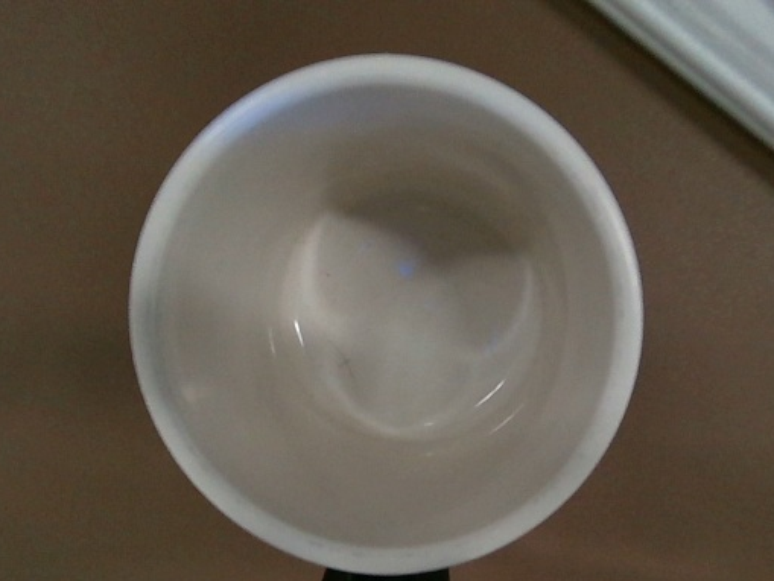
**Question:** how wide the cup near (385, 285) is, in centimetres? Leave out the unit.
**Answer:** 9.5

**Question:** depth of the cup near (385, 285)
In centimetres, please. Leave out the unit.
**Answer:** 17.6

